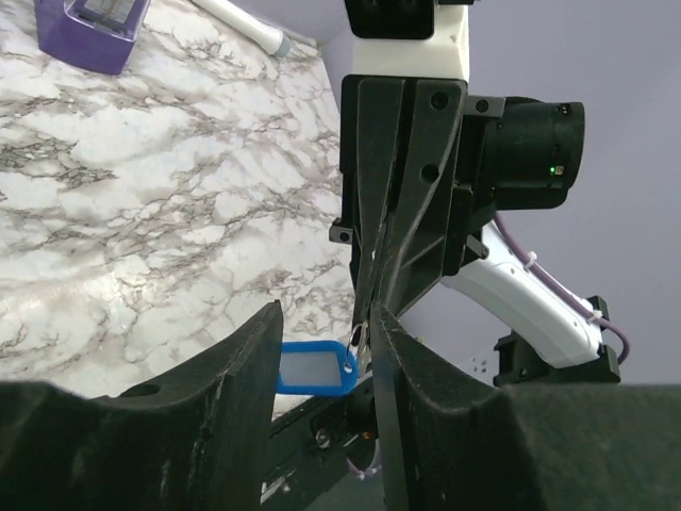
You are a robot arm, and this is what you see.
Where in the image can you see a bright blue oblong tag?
[313, 369]
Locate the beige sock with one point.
not in frame
